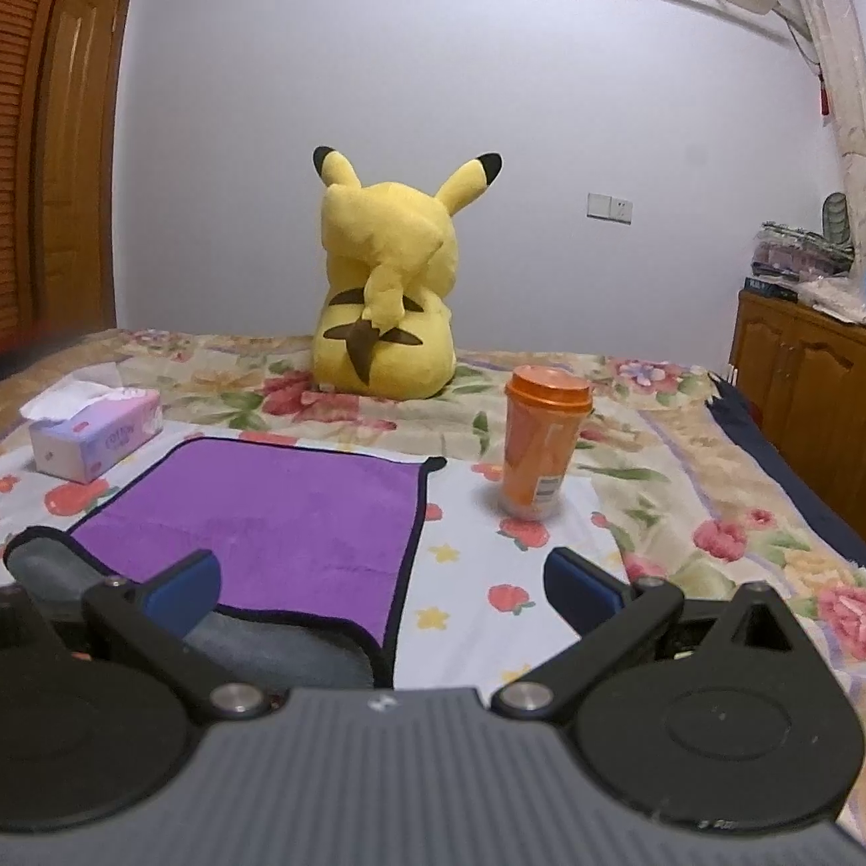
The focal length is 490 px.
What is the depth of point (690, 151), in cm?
132.4
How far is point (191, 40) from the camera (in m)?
1.400
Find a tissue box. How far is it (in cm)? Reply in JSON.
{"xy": [83, 446], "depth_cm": 44.2}
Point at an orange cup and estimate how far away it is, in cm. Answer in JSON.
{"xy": [549, 404], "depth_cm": 40.3}
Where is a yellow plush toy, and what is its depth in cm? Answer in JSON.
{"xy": [383, 335], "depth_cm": 74.4}
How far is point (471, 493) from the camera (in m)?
0.499
